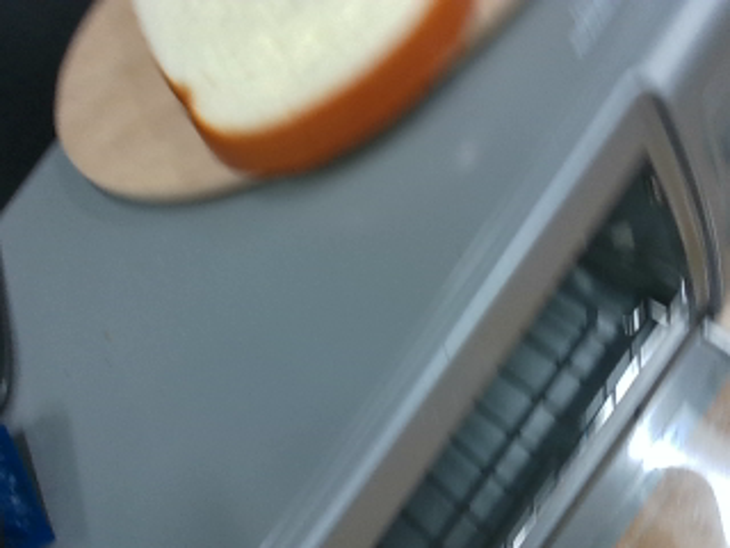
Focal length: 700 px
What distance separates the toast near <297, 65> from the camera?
0.196 m.

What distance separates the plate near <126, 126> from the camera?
0.246 m.

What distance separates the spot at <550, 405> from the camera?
0.355 m.

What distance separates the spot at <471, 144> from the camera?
0.213 m.

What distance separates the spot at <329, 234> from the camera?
0.221 m.

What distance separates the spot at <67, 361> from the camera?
0.243 m.

